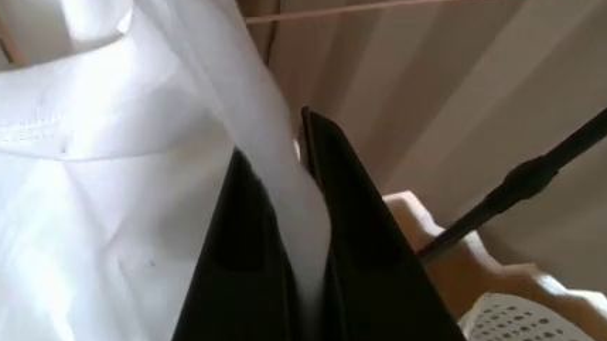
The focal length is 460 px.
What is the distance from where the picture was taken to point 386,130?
1151 millimetres

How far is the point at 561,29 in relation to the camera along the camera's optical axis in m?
0.779

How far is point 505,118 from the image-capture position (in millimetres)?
972

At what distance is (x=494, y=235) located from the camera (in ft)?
4.310

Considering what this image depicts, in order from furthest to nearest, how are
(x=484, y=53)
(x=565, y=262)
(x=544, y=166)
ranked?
1. (x=565, y=262)
2. (x=484, y=53)
3. (x=544, y=166)

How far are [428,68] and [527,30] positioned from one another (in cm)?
19.8

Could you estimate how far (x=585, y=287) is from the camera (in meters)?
1.319

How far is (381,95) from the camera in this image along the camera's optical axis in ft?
3.502

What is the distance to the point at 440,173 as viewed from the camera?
119.5cm

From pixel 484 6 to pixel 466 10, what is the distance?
0.032m

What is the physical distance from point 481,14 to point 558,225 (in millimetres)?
620

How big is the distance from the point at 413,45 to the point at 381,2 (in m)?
0.114

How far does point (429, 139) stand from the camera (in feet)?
3.655

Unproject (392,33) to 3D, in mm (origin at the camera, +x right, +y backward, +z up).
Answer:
(177, -917, 274)

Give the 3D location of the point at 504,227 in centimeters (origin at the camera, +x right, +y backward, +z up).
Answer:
(52.5, -125.9, -14.8)

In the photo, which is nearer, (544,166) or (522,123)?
(544,166)

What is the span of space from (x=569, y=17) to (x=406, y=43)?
0.902 feet

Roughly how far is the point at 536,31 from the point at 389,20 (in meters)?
0.253

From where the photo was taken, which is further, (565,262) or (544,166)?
(565,262)

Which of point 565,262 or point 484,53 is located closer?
point 484,53

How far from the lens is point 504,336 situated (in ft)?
3.852

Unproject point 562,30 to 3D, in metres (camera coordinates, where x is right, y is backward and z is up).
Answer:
(0.426, -0.780, 0.232)

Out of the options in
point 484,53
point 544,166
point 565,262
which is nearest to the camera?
point 544,166
